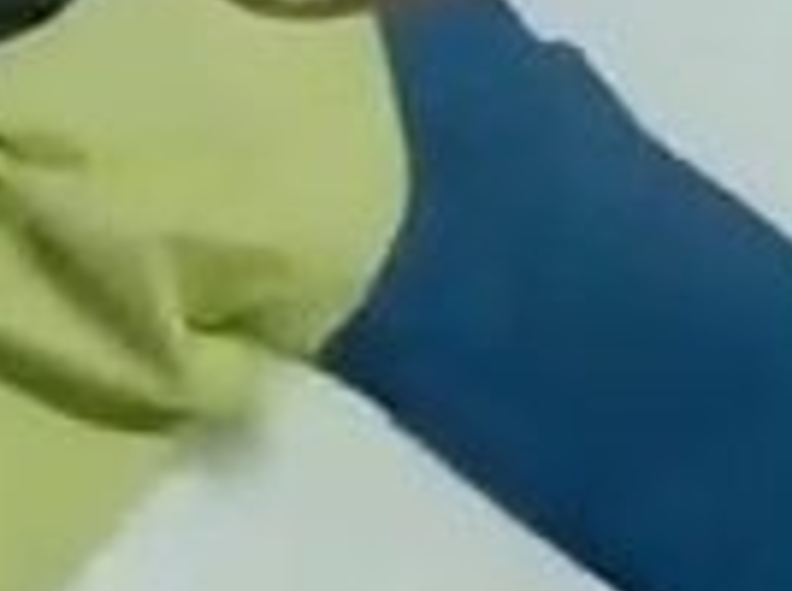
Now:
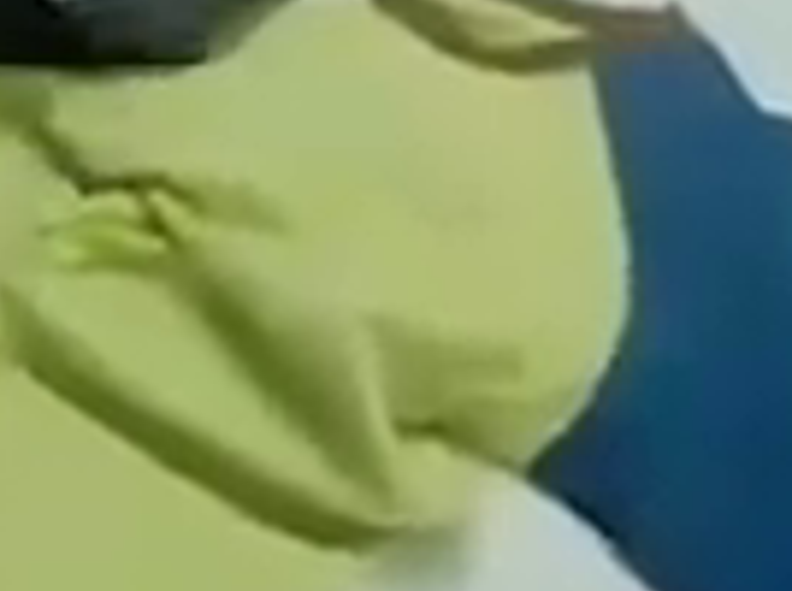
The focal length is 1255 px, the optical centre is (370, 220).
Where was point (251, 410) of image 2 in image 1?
[65, 322]
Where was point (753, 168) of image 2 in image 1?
[527, 89]
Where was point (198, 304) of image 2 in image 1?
[17, 237]
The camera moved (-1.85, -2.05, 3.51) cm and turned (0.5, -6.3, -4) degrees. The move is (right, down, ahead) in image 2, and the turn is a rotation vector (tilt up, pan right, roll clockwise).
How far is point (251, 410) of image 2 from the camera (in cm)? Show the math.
Match in image 1: (65, 322)
Lens distortion: small
With the camera's turn undone = (65, 322) rotated by (-0.5, 6.3, 4) degrees = (201, 314)
Parallax in y = 314 - 410 = -96 px
Pixels from centre = 314 - 220 = 94 px
Depth = (focal length * move down - pixels from centre * move ahead) / parallax = (1255 * (-2.05) - 94 * 3.51) / (-96) = (-2572.75 - 329.94) / (-96) = -2902.69 / (-96) = 30.2 cm
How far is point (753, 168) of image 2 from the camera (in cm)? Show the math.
Match in image 1: (527, 89)
Lens distortion: too large to triangulate
Depth by eye: about 38.3 cm
